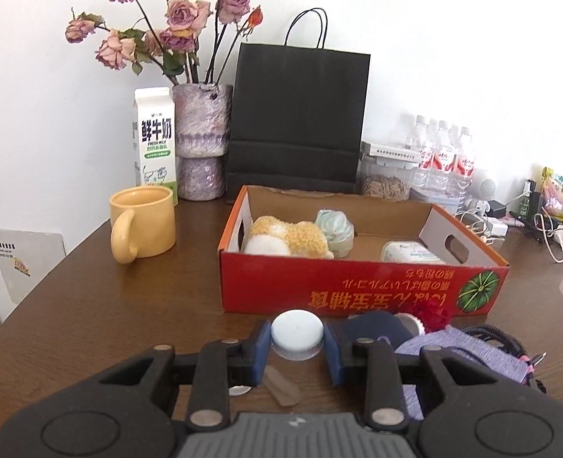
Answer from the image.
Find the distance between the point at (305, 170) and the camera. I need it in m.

0.604 meters from the camera.

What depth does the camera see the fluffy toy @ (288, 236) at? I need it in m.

Its depth is about 0.373 meters.

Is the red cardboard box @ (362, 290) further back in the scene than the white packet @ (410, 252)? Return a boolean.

false

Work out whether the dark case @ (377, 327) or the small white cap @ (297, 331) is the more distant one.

The more distant is the dark case.

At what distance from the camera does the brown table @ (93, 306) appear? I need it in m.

Depth: 0.293 meters.

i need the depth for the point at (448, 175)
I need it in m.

Depth: 0.660 meters.

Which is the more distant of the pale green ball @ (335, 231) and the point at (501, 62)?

the point at (501, 62)

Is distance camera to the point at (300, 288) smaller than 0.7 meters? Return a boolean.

true

